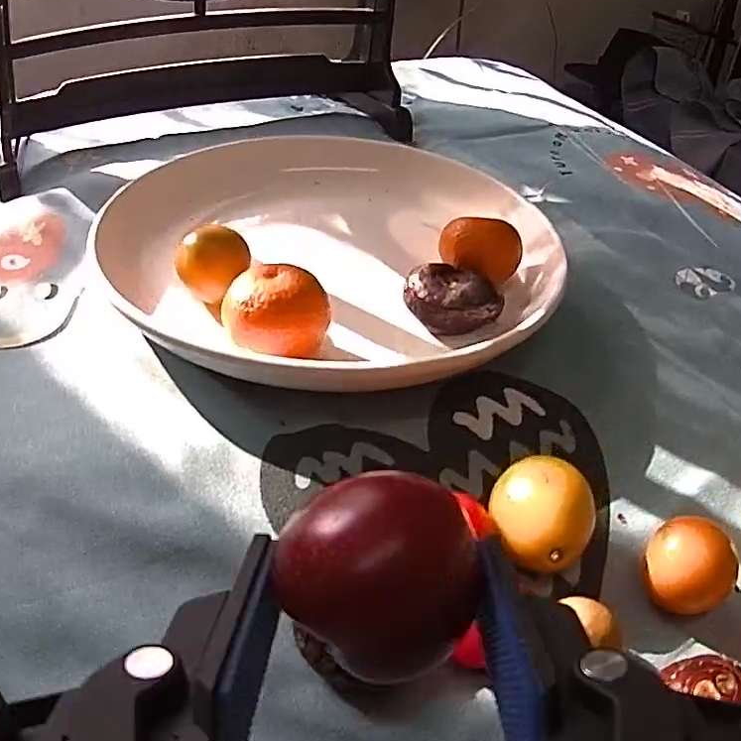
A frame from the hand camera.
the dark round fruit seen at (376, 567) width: 1.4 in
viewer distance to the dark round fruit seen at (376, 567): 3.8 in
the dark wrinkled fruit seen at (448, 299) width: 1.8 in
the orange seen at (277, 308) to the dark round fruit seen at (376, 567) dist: 6.3 in
